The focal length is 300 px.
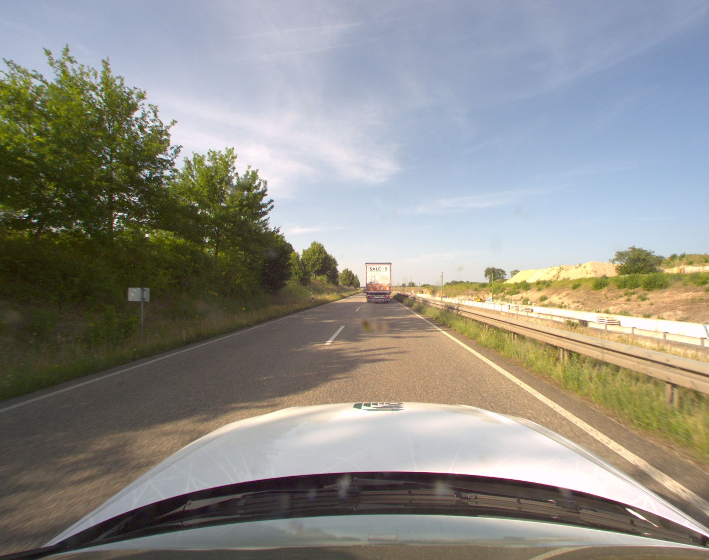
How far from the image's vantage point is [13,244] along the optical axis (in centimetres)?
885

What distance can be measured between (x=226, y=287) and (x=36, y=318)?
1126 cm

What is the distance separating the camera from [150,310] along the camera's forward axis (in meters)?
13.2

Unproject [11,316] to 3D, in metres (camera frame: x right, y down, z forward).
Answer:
(-9.00, 0.95, 8.64)

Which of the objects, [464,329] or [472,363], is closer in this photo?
[472,363]

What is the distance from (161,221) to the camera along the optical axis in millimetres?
13791

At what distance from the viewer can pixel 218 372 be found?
5.85 metres

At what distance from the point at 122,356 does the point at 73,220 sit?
17.6 ft

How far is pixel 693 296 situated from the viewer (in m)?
39.7

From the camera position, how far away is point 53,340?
8634 mm

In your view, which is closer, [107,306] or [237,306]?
[107,306]

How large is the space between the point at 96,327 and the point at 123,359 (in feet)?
11.5

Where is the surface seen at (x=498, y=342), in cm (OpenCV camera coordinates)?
(352, 150, 712)

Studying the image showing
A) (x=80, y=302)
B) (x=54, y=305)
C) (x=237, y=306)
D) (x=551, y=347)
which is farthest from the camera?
(x=237, y=306)

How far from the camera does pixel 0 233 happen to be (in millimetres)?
8434

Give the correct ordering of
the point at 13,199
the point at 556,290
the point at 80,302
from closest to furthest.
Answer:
the point at 13,199 → the point at 80,302 → the point at 556,290

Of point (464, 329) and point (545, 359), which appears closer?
point (545, 359)

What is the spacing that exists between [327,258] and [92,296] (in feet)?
166

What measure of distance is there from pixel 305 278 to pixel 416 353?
41.2 metres

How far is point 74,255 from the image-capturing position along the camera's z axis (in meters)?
11.7

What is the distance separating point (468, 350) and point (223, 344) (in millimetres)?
6873

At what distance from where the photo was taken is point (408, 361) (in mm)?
6148

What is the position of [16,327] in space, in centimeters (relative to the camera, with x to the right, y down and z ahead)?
(-854, 119, 830)
